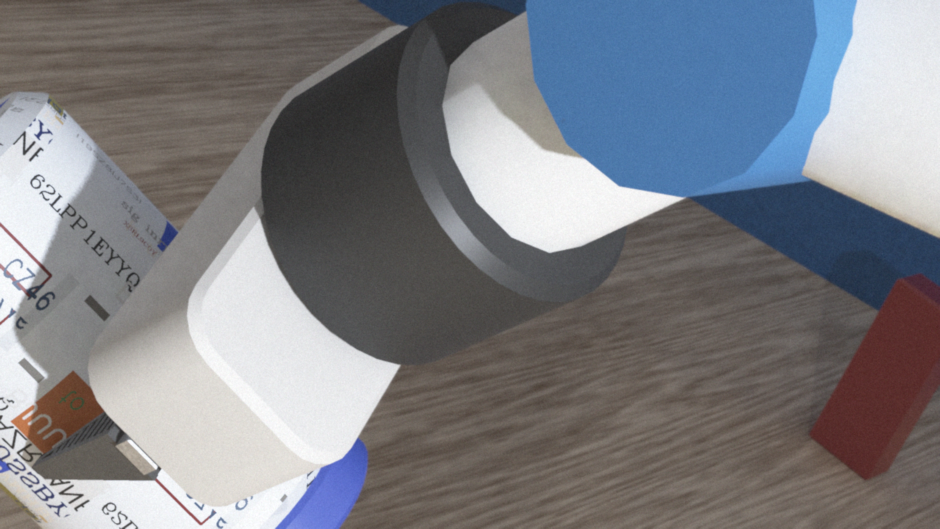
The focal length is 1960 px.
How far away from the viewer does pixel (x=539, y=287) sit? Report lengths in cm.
43.1cm
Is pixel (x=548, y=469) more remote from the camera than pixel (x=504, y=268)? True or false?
true
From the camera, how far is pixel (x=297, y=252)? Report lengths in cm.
44.5cm
